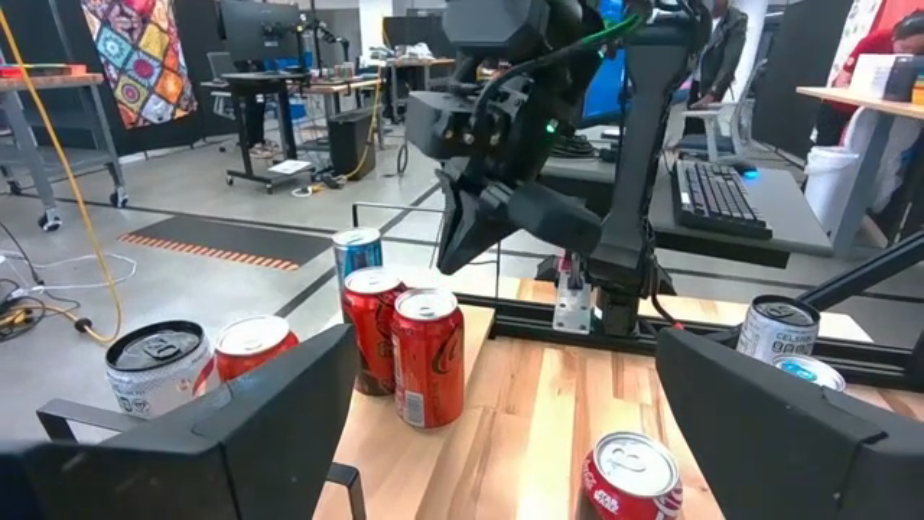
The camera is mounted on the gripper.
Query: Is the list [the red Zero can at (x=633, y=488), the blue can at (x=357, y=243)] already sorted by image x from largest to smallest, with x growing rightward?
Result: Yes.
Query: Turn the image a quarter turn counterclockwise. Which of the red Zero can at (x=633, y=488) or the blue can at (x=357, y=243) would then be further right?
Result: The red Zero can.
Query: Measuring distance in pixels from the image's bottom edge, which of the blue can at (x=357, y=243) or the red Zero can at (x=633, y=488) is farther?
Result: The blue can.
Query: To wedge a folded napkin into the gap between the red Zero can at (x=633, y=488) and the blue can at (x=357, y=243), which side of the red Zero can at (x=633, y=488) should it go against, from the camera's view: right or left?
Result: Left.
